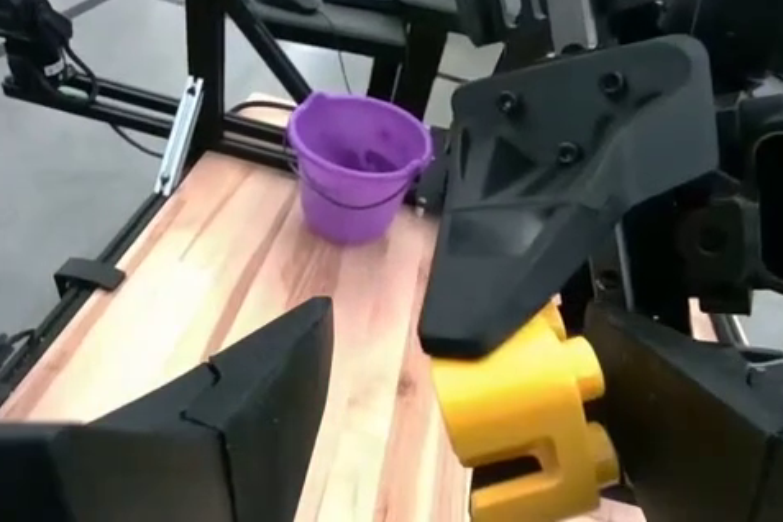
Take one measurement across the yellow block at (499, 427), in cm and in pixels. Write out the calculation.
True size ≈ 2.0 cm
Opposite edges: (452, 441), (581, 404)
Size in the image = √((581 − 452)² + (441 − 404)²) = 134 px
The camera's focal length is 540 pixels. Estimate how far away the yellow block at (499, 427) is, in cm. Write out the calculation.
Depth = focal length × true size ÷ size in the image = 540 × 2.0 ÷ 134 = 8.1 cm
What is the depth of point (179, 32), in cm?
276.7
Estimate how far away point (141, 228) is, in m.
0.61
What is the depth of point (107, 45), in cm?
250.4
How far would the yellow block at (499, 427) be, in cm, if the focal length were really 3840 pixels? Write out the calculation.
Depth = focal length × true size ÷ size in the image = 3840 × 2.0 ÷ 134 = 57.3 cm
